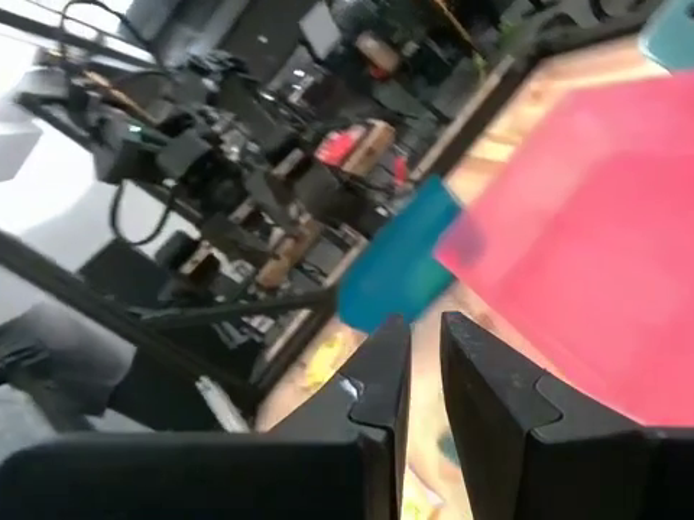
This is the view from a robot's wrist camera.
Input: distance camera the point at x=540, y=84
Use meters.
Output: Roughly 0.644 m from the viewpoint.
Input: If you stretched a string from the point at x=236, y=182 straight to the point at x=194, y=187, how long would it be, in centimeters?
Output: It comes to 3.9 cm.
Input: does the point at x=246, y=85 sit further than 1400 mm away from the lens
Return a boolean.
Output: False
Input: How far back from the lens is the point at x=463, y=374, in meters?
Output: 0.087 m, roughly.
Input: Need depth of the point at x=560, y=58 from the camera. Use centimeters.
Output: It's about 63.8 cm away.
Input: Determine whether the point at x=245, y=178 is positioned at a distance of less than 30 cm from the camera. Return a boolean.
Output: False
